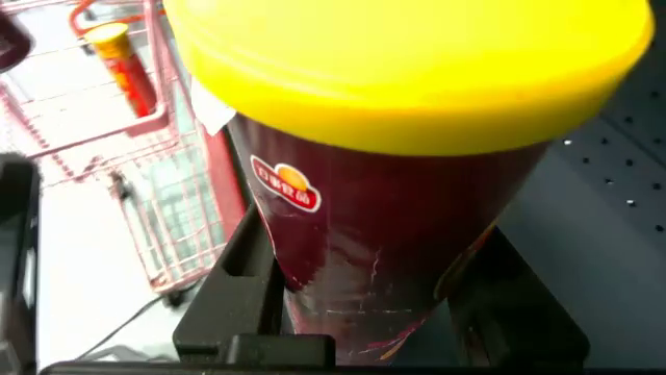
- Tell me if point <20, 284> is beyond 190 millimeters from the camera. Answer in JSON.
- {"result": true}
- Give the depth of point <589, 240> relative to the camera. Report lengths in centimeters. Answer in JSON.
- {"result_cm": 28.1}
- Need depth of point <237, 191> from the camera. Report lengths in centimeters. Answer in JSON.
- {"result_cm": 28.0}
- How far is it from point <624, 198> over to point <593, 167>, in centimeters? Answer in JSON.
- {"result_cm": 3.5}
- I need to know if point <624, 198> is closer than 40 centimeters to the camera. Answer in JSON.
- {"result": true}
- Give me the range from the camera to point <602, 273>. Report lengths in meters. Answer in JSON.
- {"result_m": 0.263}
